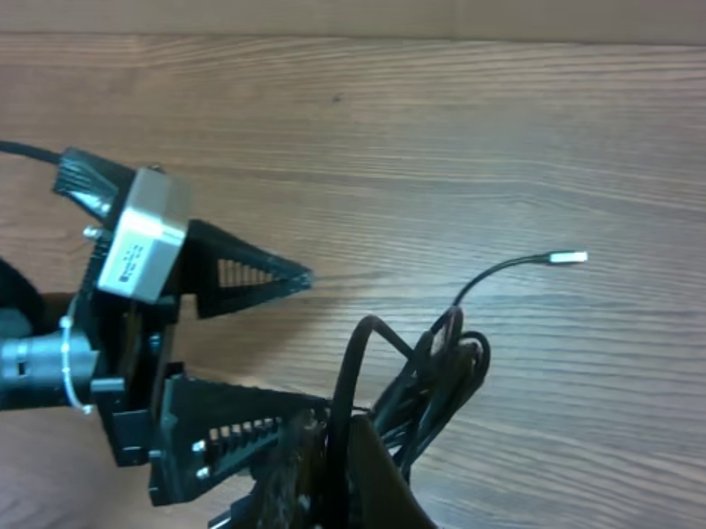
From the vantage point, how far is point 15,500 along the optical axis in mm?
478

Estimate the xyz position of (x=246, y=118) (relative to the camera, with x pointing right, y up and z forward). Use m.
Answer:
(-0.118, 0.162, 0.525)

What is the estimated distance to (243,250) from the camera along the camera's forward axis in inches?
11.08

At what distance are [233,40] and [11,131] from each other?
1.004ft

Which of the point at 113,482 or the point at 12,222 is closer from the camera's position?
the point at 113,482

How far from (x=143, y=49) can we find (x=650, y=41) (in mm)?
556

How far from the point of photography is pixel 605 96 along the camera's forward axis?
45.7 centimetres

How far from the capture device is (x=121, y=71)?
0.572 meters

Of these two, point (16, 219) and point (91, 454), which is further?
point (16, 219)

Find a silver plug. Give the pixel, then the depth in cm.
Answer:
[568, 257], 43.2 cm

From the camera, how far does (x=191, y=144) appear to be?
0.530 meters

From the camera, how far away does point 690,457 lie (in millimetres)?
382

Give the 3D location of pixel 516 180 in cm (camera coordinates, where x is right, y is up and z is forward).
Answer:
(15.6, 8.1, 45.5)

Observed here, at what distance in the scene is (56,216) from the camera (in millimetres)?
543

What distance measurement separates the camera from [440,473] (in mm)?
413

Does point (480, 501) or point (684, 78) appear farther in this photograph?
point (684, 78)

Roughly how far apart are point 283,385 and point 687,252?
1.246 feet

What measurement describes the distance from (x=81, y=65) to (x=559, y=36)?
55.7 centimetres
